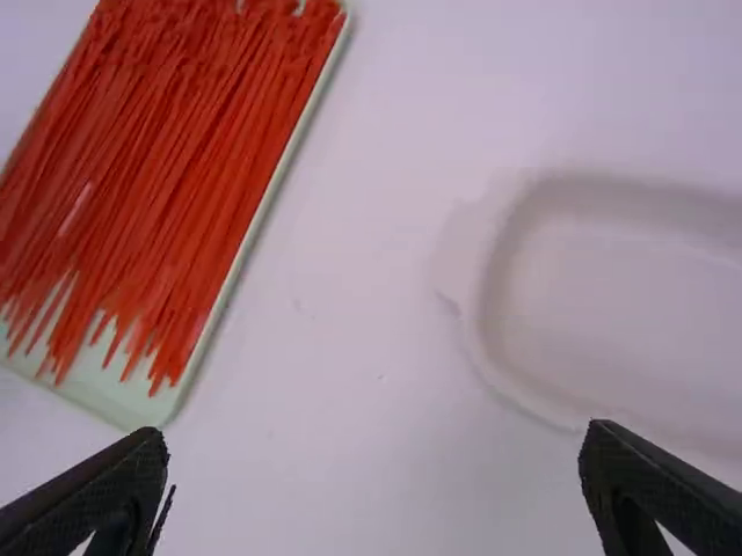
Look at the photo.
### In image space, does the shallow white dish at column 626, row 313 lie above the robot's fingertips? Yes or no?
Yes.

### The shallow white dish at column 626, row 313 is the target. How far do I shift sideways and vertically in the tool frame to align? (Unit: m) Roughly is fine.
Right by 0.15 metres, then down by 0.06 metres.

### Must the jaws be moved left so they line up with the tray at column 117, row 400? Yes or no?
Yes.

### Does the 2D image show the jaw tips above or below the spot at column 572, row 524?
Above.

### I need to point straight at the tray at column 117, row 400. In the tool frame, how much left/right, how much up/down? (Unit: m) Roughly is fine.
Left by 0.18 metres, then down by 0.14 metres.

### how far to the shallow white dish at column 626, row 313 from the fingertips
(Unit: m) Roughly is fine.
0.23 metres.

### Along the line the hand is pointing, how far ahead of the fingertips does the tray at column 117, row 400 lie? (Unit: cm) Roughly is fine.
18 centimetres.

